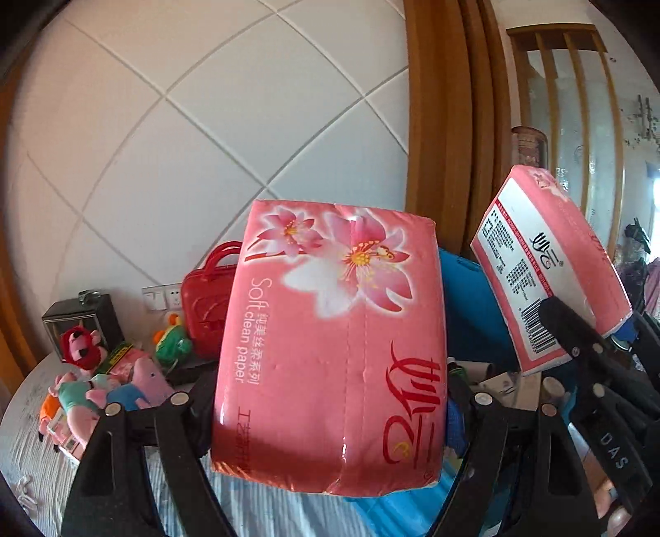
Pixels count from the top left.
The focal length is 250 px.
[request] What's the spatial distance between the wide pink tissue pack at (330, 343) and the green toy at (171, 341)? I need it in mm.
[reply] About 614 mm.
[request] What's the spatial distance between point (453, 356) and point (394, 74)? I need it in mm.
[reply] About 872 mm.
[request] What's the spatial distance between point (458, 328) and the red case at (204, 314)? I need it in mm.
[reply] About 592 mm.
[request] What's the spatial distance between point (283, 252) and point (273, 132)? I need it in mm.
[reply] About 648 mm.
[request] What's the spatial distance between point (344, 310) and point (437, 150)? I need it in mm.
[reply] About 782 mm.
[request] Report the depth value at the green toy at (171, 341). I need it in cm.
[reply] About 53.5 cm.
